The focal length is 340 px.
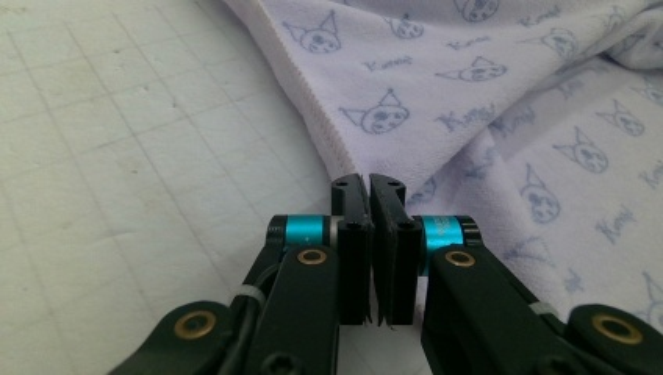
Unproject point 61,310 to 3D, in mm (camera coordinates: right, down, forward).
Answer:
(-71, 32, 89)

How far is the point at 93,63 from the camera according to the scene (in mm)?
138

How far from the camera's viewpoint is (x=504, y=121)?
0.17 meters

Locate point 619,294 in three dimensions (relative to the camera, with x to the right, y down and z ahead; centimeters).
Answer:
(10.0, 3.7, 11.6)

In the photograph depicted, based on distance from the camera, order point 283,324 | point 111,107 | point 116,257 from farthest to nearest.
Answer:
point 111,107
point 116,257
point 283,324

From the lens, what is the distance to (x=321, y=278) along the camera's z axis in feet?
0.21

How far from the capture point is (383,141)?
0.13 meters

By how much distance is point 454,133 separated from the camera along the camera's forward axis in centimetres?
13.3

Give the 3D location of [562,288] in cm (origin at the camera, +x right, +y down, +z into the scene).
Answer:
(7.1, 3.1, 10.4)

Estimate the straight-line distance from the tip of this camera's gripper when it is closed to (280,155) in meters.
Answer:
0.04

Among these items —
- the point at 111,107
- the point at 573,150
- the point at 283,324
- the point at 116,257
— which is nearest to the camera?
the point at 283,324

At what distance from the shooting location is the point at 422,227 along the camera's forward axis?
0.265ft

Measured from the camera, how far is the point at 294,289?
0.201ft

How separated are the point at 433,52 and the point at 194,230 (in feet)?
0.48

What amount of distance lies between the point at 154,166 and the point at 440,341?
105mm

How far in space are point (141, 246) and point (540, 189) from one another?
0.503 feet

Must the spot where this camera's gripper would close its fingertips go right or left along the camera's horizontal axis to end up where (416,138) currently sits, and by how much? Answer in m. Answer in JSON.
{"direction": "right", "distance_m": 0.023}

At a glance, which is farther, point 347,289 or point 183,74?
point 183,74

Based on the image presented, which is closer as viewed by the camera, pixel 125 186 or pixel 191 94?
pixel 125 186

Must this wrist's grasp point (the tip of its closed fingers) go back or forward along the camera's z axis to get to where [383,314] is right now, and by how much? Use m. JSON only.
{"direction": "back", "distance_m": 0.022}

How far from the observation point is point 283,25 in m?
0.17

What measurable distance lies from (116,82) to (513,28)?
207mm

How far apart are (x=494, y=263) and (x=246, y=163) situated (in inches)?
3.54

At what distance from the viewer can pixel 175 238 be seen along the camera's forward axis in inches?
4.18

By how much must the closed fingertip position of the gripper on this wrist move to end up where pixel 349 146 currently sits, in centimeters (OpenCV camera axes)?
(-0.3, -2.2, 0.6)

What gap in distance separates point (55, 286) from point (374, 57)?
156mm
